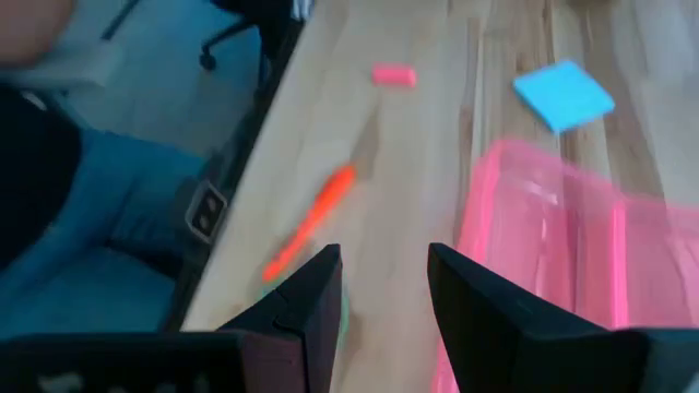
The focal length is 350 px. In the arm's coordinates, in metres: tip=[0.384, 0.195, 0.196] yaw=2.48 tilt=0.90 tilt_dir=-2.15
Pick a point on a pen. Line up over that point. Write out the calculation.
Pen: pixel (311, 223)
Spot straight below the gripper: (392, 348)
Gap right in the image ≈ -0.070 m
Gap up in the image ≈ 0.110 m
Image right, in the arm's axes = (cos(yaw), sin(yaw)) = (cos(2.48), sin(2.48)) = (-0.789, 0.614)
Image up, in the arm's axes = (-sin(yaw), cos(yaw)) = (-0.614, -0.789)
Move = gap right · image right + gap up · image up = -0.070 · (-0.789, 0.614) + 0.110 · (-0.614, -0.789) = (-0.012, -0.130) m
Goal = tip + move = (0.384, 0.195) + (-0.012, -0.130) = (0.372, 0.065) m
Length of the move = √((-0.012)² + (-0.130)²) = 0.131 m
Lined up before moving (within 0.02 m)? 0.131 ≥ 0.02, so no
